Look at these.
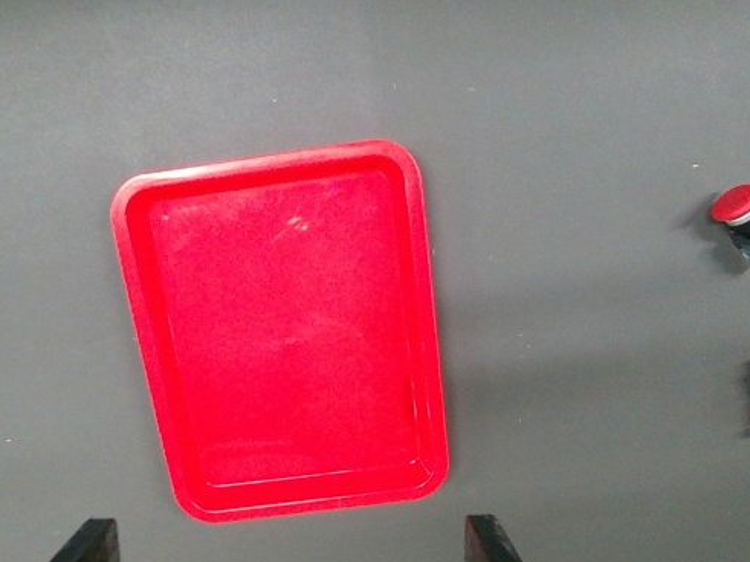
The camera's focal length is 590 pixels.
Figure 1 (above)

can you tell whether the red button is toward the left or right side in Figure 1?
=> right
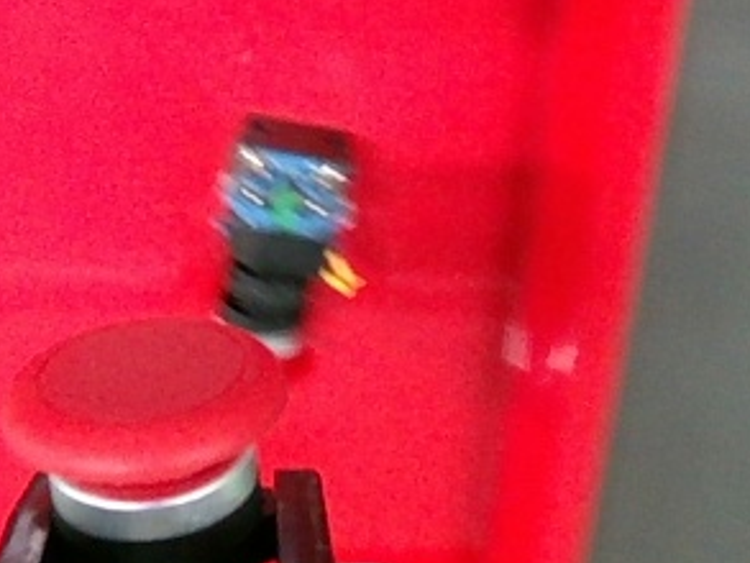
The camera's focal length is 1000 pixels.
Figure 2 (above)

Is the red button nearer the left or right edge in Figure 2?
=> left
